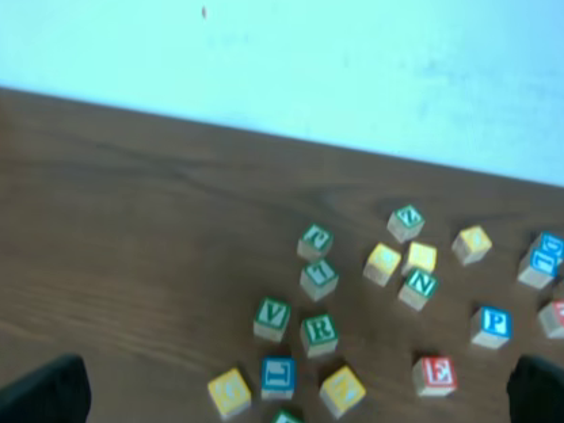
Q: Measured side to side, is the red-edged block at pixel (434, 378) larger than 1 inch? Yes or no?
A: Yes
Q: Quick one: depth of the red-edged block at pixel (434, 378)? (in inches)
A: 16.6 inches
